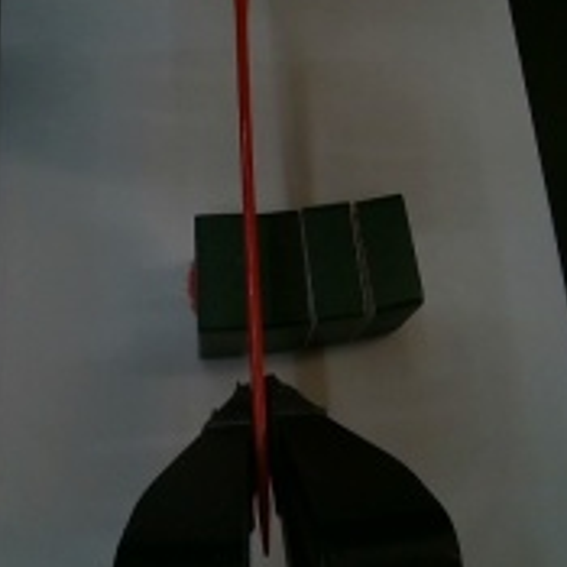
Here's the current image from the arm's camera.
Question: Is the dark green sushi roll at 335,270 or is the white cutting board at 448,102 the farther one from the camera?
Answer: The white cutting board.

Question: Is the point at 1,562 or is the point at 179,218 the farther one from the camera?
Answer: The point at 179,218.

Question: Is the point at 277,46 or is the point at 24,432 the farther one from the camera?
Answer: The point at 277,46.

